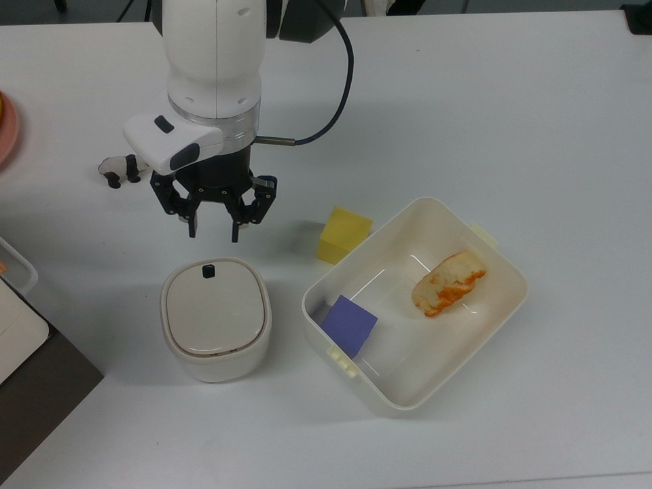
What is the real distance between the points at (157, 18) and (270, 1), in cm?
10.3
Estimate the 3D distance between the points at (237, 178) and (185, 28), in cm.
18.7
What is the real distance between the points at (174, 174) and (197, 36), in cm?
21.4
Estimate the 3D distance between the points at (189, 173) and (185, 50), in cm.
15.8
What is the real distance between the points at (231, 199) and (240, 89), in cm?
16.4
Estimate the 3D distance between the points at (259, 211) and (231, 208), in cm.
3.2
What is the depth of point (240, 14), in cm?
46.4
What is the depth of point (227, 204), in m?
0.676
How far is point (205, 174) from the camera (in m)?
0.610
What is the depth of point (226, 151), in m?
0.575
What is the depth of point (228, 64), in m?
0.493
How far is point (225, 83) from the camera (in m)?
0.510
